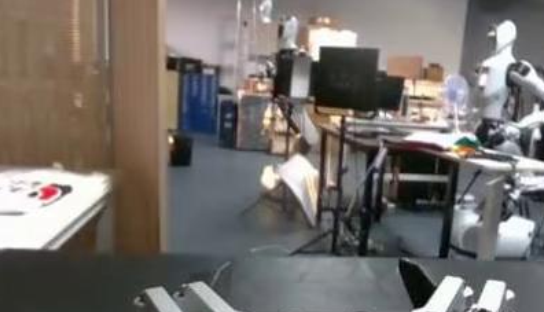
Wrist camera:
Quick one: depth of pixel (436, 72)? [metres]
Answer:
6.73 meters
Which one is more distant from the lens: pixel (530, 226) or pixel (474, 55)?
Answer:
pixel (474, 55)
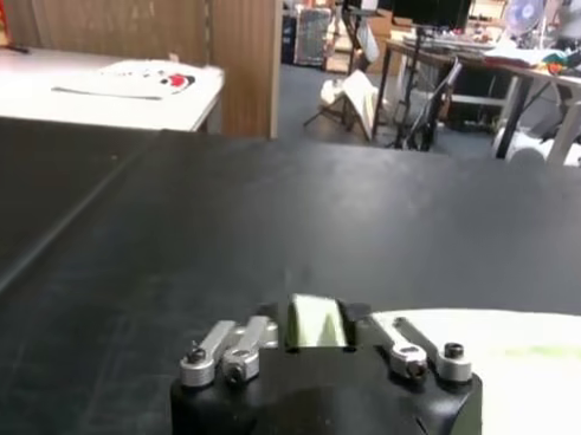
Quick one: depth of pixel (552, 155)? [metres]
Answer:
1.65 meters
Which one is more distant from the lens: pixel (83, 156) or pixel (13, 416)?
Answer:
pixel (83, 156)
